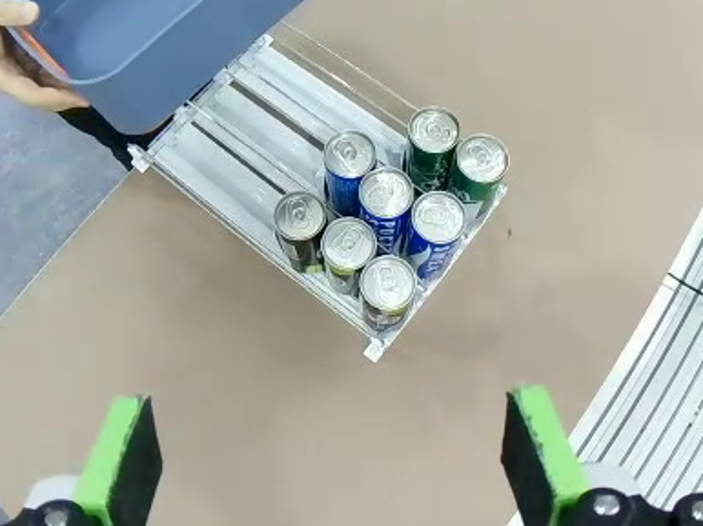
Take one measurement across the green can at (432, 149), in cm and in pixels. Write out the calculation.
True size ≈ 4.4 cm
Opposite edges: (408, 147), (453, 151)
Size in the image = √((453 − 408)² + (151 − 147)²) = 45 px
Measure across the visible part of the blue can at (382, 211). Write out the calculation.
True size ≈ 4.5 cm
Opposite edges: (361, 211), (410, 211)
Size in the image = 410 − 361 = 49 px
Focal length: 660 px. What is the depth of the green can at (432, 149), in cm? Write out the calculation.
Distance = focal length × true size / size in the image = 660 × 4.4 / 45 = 64.5 cm
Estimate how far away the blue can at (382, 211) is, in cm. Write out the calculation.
Distance = focal length × true size / size in the image = 660 × 4.5 / 49 = 60.6 cm
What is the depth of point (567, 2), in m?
0.855
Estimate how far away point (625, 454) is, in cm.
75.8
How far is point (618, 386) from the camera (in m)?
0.792
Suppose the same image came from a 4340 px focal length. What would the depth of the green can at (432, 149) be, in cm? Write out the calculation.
Distance = focal length × true size / size in the image = 4340 × 4.4 / 45 = 424.4 cm
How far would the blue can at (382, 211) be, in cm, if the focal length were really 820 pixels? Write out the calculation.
Distance = focal length × true size / size in the image = 820 × 4.5 / 49 = 75.3 cm
